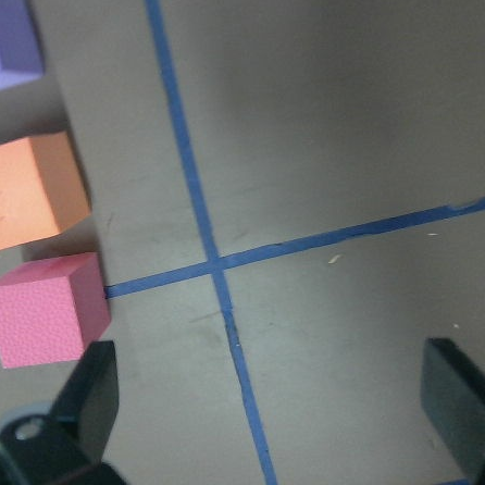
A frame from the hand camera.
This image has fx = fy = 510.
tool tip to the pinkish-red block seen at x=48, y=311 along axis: 16.3 centimetres
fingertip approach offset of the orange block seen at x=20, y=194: 16.1 centimetres
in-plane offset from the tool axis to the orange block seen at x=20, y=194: left 14.7 centimetres / up 2.3 centimetres
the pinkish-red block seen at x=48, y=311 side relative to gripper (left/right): left
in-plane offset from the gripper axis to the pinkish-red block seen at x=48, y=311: left 13.6 centimetres / down 5.5 centimetres
